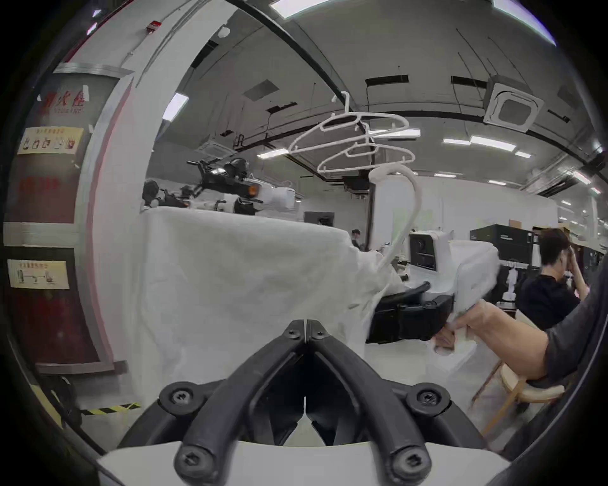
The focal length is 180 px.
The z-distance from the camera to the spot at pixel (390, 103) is 3.49 metres.
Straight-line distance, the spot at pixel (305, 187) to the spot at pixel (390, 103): 4.56 metres.
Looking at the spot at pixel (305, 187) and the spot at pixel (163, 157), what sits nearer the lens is the spot at pixel (163, 157).
